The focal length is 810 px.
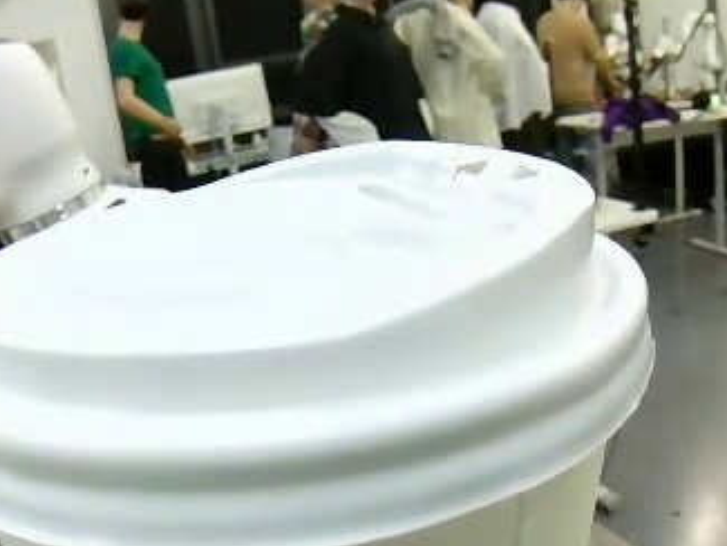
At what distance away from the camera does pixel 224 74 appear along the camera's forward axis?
4899 millimetres

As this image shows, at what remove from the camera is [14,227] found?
21.26 inches

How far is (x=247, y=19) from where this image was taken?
21.086 feet

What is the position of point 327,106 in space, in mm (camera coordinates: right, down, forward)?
(-123, -620, 2991)

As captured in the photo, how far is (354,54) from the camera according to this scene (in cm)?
299.3

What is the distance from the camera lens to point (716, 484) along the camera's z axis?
2326mm

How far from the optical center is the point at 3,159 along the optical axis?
1.688ft

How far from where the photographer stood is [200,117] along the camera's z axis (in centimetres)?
484.4

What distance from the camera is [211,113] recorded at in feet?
16.03

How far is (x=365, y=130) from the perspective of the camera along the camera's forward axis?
3048 mm
